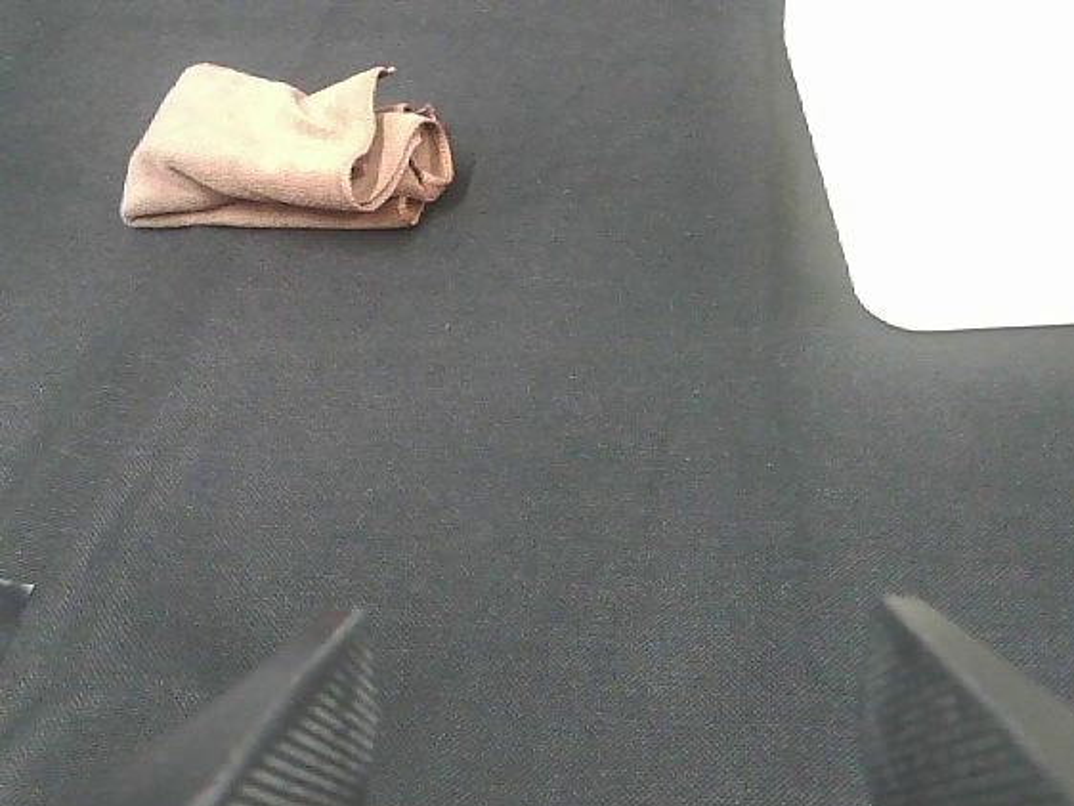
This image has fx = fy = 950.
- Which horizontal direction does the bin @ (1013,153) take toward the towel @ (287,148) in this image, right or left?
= left
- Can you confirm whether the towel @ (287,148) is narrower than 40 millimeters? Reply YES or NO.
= NO
